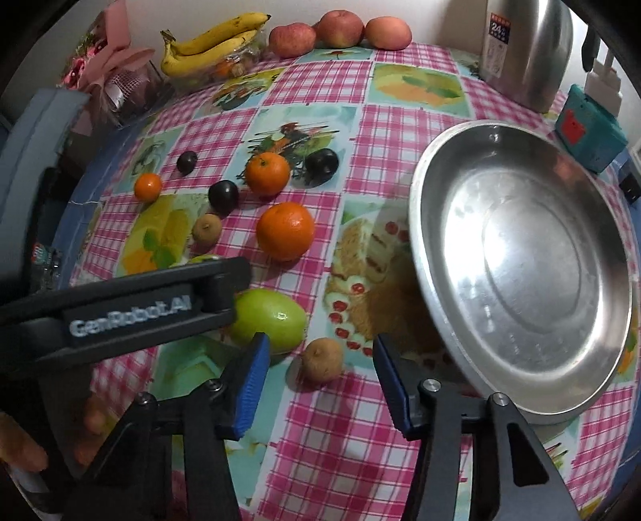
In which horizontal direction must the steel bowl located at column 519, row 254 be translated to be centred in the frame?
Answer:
Left
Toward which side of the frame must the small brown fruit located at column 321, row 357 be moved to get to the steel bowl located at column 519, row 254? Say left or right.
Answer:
Right
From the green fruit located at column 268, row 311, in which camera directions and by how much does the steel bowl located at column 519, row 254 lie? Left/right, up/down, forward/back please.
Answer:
17.9 centimeters to the right, 3.6 centimeters up, 0.9 centimeters forward
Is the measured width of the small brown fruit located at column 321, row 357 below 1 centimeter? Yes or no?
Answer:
No
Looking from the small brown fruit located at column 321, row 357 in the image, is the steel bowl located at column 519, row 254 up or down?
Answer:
Up
